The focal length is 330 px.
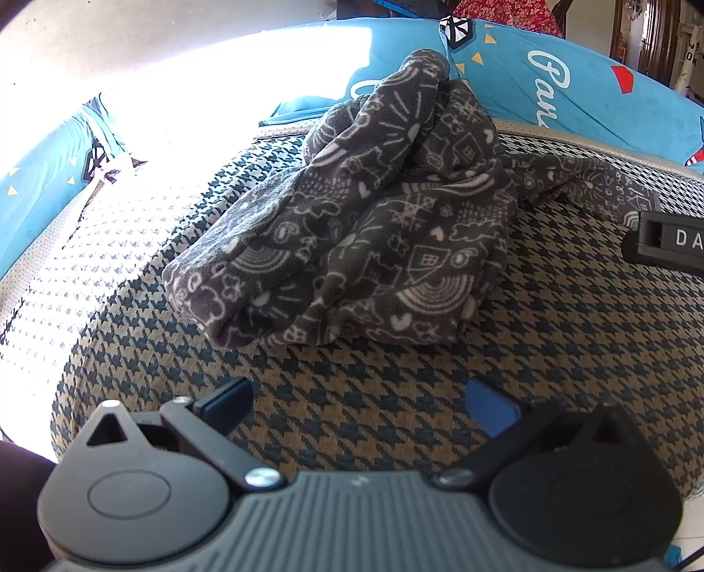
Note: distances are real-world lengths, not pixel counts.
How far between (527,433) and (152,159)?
0.653m

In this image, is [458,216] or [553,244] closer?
[458,216]

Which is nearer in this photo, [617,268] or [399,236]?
[399,236]

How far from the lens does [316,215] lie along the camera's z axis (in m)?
0.218

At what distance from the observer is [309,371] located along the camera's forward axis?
0.231 meters

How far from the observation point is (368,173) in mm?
231

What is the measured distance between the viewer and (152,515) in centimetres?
4.3

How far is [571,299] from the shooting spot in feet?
0.828

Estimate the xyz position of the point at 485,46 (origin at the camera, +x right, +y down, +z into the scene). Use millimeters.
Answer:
(195, -401, 363)

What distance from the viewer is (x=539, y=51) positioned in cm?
34.9

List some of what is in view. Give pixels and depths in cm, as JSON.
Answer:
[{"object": "crumpled dark grey fleece garment", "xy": [365, 238], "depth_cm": 21.5}, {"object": "houndstooth bed cover", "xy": [550, 352], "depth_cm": 22.2}]

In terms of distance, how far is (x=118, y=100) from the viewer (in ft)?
1.380

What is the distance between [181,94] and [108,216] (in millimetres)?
260

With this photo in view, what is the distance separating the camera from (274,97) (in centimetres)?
44.7

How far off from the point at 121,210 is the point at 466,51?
57.2cm

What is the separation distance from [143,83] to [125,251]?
38.0cm

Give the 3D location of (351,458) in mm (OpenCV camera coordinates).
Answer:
(-5, 97, 191)

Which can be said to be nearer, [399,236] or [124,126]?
[399,236]
